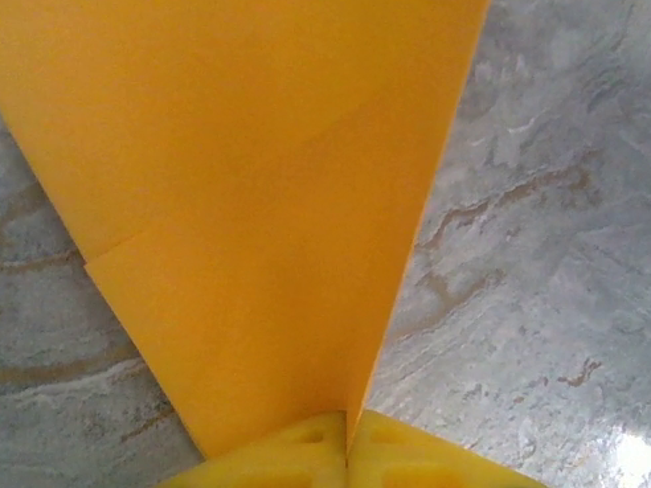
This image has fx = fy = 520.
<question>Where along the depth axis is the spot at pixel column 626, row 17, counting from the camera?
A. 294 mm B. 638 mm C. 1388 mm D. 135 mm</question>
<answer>D. 135 mm</answer>
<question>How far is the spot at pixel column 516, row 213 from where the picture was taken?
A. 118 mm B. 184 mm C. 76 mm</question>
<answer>A. 118 mm</answer>
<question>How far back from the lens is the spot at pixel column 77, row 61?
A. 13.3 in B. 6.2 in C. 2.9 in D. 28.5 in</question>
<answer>C. 2.9 in</answer>
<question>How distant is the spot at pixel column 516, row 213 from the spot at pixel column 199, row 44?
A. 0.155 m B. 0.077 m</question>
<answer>B. 0.077 m</answer>
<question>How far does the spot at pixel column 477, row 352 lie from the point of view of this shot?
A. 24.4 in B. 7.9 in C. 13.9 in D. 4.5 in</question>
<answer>D. 4.5 in</answer>
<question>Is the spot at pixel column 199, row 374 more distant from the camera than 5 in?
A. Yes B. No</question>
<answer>B. No</answer>
